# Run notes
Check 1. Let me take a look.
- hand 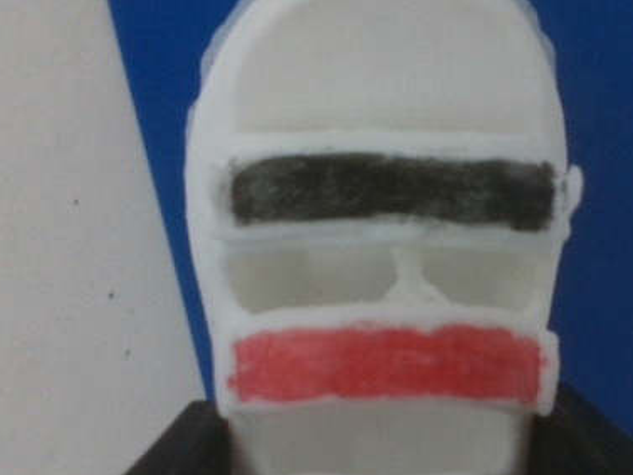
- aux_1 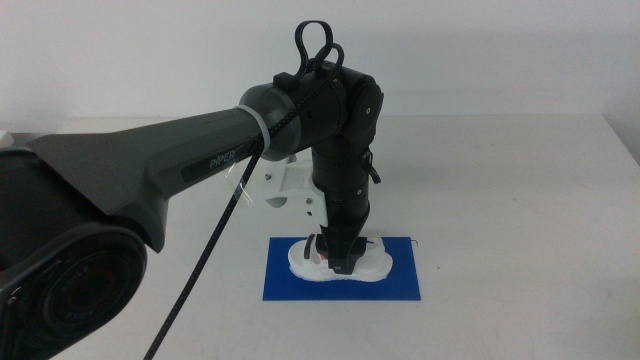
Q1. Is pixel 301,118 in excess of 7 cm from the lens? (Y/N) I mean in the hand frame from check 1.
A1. Y

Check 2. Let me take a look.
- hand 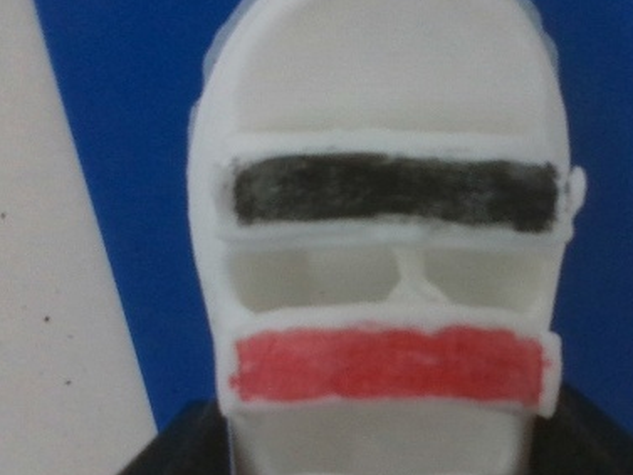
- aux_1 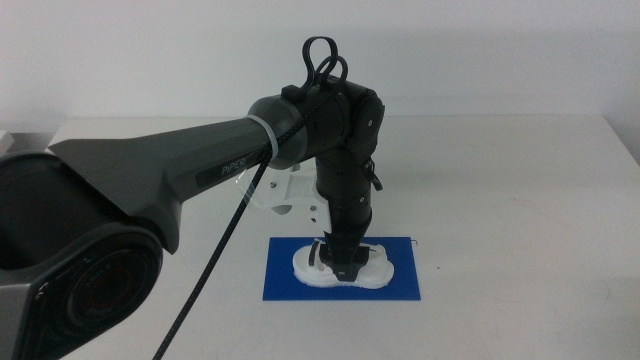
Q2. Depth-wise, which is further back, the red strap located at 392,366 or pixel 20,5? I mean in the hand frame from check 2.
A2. pixel 20,5

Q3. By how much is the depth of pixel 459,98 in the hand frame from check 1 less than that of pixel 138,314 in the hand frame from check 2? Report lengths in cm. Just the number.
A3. 4.4

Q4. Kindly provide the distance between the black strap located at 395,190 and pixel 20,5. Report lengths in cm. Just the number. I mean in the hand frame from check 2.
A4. 6.6

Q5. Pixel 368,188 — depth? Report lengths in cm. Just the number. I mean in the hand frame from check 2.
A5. 9.1

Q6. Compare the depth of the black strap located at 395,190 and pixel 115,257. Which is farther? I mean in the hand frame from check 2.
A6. pixel 115,257

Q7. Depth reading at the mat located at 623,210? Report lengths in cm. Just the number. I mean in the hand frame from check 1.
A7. 15.0

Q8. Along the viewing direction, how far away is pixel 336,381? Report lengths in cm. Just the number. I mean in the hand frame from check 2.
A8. 8.9

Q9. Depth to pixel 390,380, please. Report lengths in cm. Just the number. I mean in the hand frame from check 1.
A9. 8.8

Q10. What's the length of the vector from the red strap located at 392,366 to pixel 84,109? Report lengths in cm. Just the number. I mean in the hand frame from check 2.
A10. 6.7

